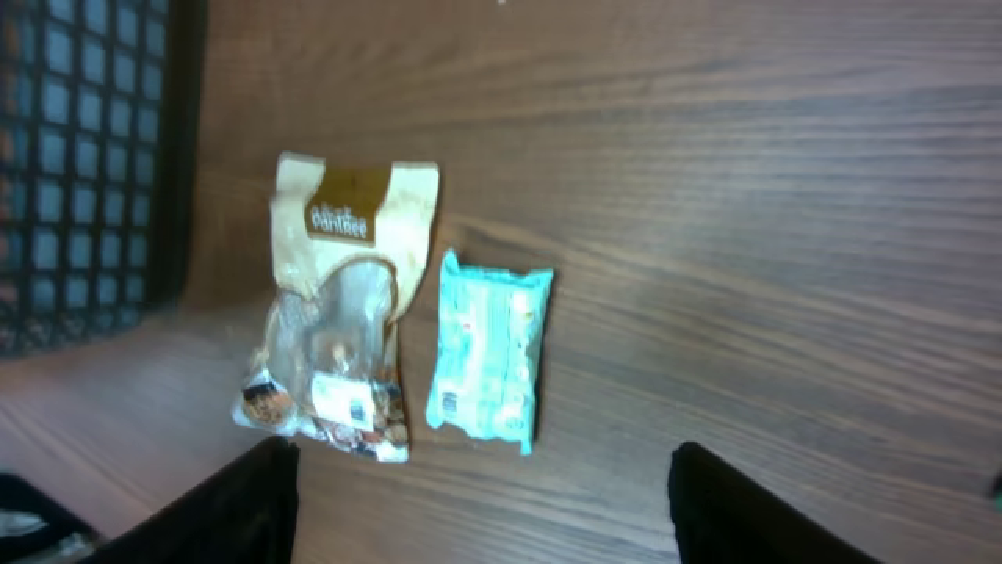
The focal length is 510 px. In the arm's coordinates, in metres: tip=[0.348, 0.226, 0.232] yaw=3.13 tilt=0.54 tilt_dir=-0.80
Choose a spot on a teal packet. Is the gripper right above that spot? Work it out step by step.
Teal packet: at (492, 300)
Where the gripper would land: (648, 318)
Gap right in the image ≈ -0.094 m
Gap up in the image ≈ 0.010 m
Image right, in the arm's axes = (cos(yaw), sin(yaw)) = (cos(3.13), sin(3.13)) = (-1.000, 0.012)
Image up, in the arm's axes = (-sin(yaw), cos(yaw)) = (-0.012, -1.000)
Move = gap right × image right + gap up × image up = -0.094 × (-1.000, 0.012) + 0.010 × (-0.012, -1.000) = (0.094, -0.011) m
Target = tip + move = (0.348, 0.226) + (0.094, -0.011) = (0.442, 0.215) m
Length of the move = √(0.094² + (-0.011)²) = 0.095 m
Lined up (within 0.02 m)? 0.095 ≥ 0.02, so no
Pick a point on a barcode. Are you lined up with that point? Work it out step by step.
Barcode: at (450, 394)
Where the gripper would land: (648, 318)
Gap right in the image ≈ -0.128 m
Gap up in the image ≈ -0.056 m
Image right, in the arm's axes = (cos(yaw), sin(yaw)) = (cos(3.13), sin(3.13)) = (-1.000, 0.012)
Image up, in the arm's axes = (-sin(yaw), cos(yaw)) = (-0.012, -1.000)
Move = gap right × image right + gap up × image up = -0.128 × (-1.000, 0.012) + (-0.056) × (-0.012, -1.000) = (0.129, 0.054) m
Target = tip + move = (0.348, 0.226) + (0.129, 0.054) = (0.477, 0.280) m
Length of the move = √(0.129² + 0.054²) = 0.140 m
Lined up (within 0.02 m)? 0.140 ≥ 0.02, so no
